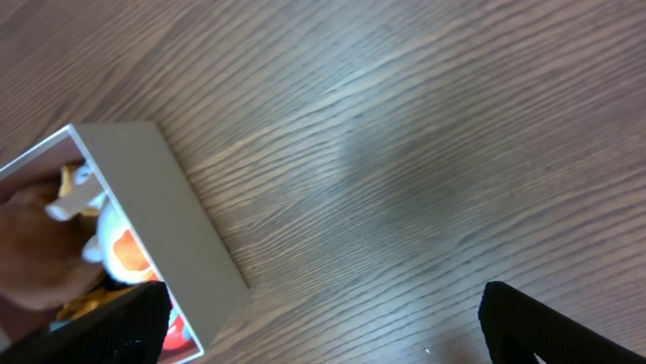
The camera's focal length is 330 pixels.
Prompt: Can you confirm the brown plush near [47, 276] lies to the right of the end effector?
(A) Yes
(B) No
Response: (B) No

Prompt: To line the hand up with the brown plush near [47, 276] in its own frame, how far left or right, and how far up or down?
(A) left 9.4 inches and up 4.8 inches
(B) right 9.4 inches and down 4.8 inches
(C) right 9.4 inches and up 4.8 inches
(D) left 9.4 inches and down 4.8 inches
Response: (D) left 9.4 inches and down 4.8 inches

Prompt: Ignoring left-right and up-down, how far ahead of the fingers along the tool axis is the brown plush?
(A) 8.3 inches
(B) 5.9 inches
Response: (B) 5.9 inches

